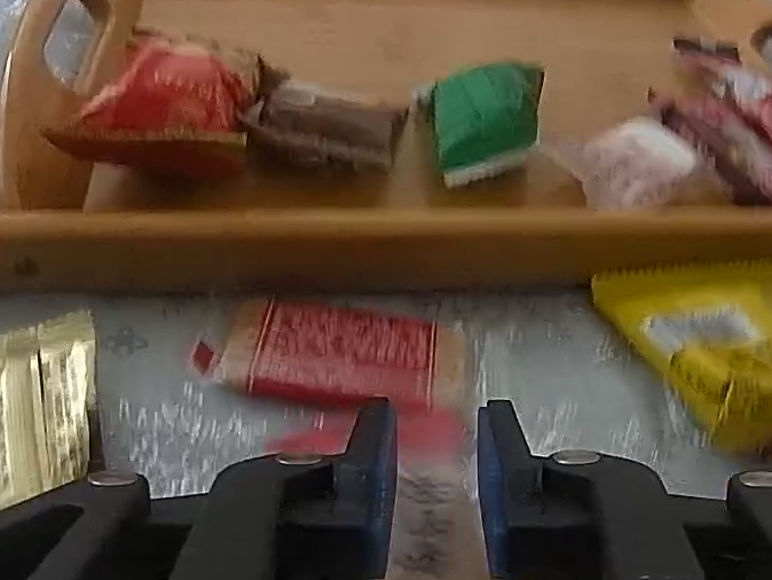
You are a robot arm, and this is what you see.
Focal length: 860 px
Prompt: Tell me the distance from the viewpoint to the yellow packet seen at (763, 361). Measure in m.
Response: 0.22 meters from the camera.

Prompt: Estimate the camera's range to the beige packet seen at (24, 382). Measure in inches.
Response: It's roughly 8 inches from the lens.

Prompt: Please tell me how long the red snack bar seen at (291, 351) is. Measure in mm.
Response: That's around 67 millimeters.

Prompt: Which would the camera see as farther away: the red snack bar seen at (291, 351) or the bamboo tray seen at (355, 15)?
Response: It would be the bamboo tray.

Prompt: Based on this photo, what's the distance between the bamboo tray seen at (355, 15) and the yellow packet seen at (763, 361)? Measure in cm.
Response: 26 centimeters or so.

